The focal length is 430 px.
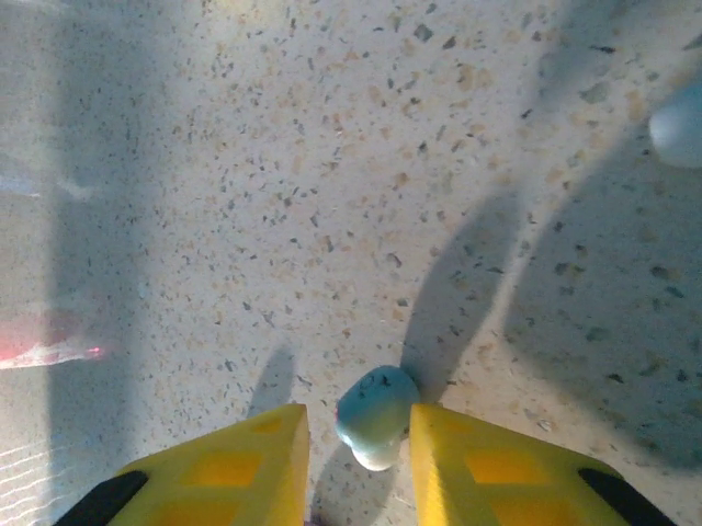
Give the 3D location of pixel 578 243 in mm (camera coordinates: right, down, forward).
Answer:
(42, -4, 79)

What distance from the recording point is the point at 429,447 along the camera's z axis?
7.3cm

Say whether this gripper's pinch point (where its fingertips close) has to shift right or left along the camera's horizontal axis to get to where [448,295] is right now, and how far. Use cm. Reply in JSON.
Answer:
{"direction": "right", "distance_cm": 2.0}

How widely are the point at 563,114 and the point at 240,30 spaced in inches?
4.16

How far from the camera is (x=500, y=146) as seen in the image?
0.284ft

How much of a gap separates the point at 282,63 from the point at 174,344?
4.83 inches

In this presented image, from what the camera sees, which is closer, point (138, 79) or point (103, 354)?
point (138, 79)

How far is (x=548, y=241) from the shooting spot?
8.2cm

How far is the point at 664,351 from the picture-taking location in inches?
2.83

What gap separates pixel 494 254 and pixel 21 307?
1.305 feet

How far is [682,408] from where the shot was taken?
71 millimetres

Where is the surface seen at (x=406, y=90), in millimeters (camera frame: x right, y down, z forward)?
(12, -41, 99)

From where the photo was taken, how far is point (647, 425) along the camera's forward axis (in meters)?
0.074

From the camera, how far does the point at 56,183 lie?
0.265m

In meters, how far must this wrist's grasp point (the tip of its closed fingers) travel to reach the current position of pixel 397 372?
0.017

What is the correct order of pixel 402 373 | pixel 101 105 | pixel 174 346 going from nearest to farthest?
pixel 402 373, pixel 174 346, pixel 101 105

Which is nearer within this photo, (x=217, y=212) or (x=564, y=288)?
(x=564, y=288)

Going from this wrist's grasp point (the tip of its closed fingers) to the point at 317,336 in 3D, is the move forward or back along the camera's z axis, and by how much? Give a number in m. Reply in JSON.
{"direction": "forward", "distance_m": 0.033}

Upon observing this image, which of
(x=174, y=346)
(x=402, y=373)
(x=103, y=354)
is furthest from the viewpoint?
(x=103, y=354)

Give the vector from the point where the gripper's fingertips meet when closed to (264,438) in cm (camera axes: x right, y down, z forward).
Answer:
(-1.7, -0.5, -1.9)

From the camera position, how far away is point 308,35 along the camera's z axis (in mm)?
118

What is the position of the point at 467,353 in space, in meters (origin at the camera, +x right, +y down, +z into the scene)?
(0.026, 0.019, 0.095)

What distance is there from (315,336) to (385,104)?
6.7 cm

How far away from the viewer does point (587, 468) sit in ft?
0.208

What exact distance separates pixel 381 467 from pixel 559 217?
70 millimetres

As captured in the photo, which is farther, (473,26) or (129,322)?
(129,322)

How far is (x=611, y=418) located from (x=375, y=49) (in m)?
0.094
